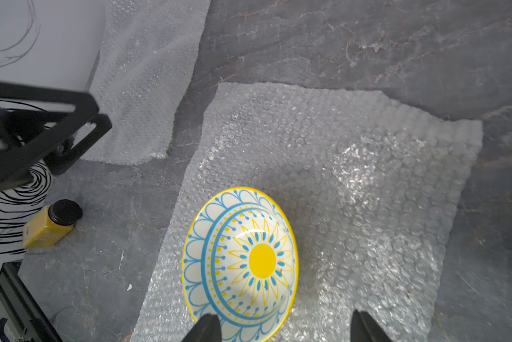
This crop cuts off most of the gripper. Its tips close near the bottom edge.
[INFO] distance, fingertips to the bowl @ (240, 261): 0.156 m.
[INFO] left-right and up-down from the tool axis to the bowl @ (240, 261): Left by 0.047 m, then down by 0.084 m.
